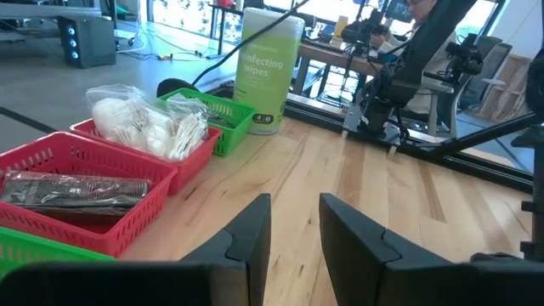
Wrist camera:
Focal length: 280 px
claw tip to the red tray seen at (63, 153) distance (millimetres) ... 325
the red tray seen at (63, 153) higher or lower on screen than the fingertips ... higher
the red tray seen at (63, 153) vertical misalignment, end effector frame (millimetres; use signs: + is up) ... -49
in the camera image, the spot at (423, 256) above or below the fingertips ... below
